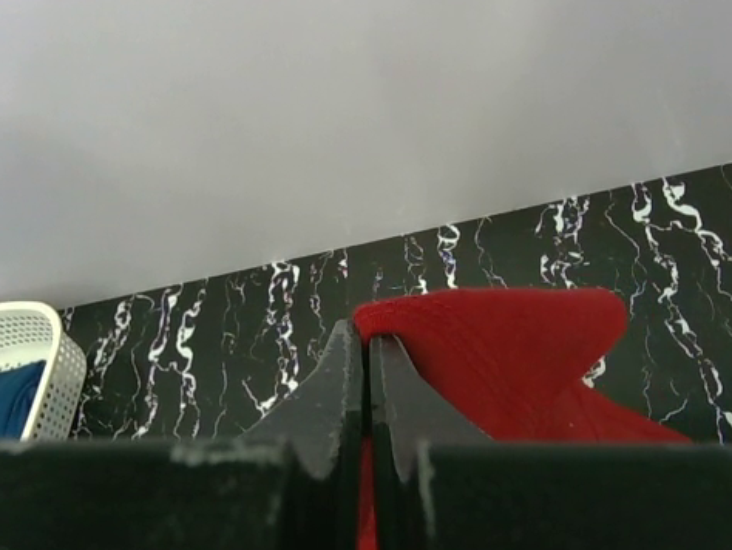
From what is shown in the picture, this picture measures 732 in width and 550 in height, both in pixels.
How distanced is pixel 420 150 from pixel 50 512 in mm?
610

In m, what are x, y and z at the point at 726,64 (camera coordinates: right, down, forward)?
(0.332, -0.194, 0.541)

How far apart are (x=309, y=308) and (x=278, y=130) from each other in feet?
0.765

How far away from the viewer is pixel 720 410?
0.540 meters

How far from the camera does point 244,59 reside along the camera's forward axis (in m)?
0.515

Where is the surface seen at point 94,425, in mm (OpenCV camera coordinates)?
(-331, 184, 745)

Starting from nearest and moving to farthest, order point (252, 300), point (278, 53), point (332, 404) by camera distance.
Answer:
point (332, 404), point (278, 53), point (252, 300)

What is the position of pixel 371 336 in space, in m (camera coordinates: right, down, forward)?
(0.001, 0.014, 0.136)

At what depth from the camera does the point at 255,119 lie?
1.886 ft

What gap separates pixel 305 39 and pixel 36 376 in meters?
0.527

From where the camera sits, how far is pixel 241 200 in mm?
675

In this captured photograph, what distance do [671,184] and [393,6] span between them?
389 millimetres

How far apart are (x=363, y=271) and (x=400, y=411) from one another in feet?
2.127

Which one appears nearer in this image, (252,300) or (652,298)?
(652,298)

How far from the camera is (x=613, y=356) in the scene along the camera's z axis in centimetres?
59.2

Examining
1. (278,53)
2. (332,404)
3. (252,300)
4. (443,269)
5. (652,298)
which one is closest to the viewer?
(332,404)

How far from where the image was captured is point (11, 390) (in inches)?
28.32

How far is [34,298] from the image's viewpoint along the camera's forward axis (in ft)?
2.739

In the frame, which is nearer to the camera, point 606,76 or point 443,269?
point 606,76

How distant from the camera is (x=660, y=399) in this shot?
560mm

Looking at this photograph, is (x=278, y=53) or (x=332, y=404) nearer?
(x=332, y=404)

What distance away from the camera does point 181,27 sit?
0.485 meters

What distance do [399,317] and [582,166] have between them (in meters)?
0.573
